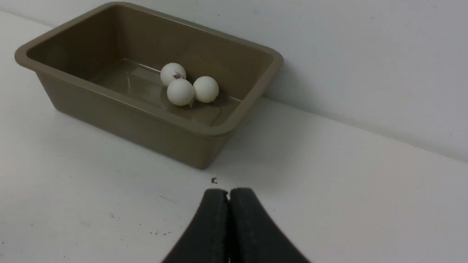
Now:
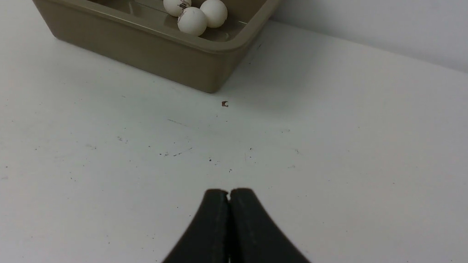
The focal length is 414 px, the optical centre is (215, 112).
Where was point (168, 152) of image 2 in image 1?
[158, 230]
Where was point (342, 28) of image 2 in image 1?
[325, 107]
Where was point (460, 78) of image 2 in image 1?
[435, 160]
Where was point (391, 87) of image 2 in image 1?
[370, 167]
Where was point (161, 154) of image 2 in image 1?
[152, 232]
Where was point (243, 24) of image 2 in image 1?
[233, 102]
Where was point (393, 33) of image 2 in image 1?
[371, 114]
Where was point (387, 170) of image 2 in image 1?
[366, 253]
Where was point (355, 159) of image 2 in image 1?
[336, 241]
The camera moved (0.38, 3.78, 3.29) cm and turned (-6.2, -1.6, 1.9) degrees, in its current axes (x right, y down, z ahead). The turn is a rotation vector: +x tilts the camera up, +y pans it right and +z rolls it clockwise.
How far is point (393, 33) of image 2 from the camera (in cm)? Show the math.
Match in image 1: (371, 114)
Lens distortion: small
Without the rotation = (371, 114) rotated by (6.2, 1.6, -1.9) degrees = (385, 63)
Shift in y = 63 − 33 = 30 px
Pixels from centre = 63 − 112 = -49 px
Depth = (focal length × move down − pixels from centre × move ahead) ÷ shift = (414 × 3.78 − (-49) × 3.29) ÷ 30 = (1564.92 − (-161.21)) ÷ 30 = 1726.13 ÷ 30 = 57.5 cm
